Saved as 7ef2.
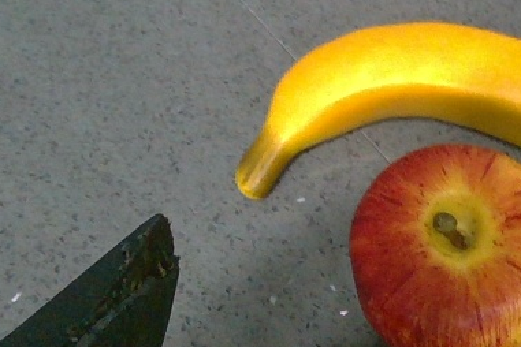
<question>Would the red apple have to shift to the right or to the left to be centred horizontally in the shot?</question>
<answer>left</answer>
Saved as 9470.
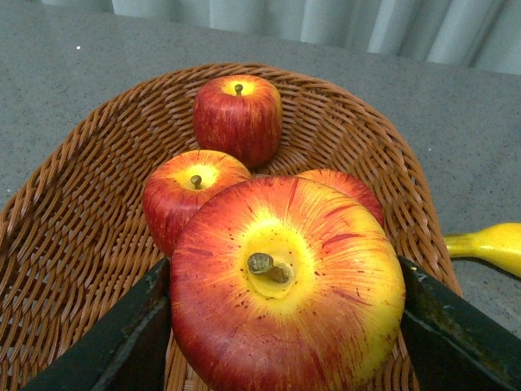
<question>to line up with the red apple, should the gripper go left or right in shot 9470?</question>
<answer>left</answer>
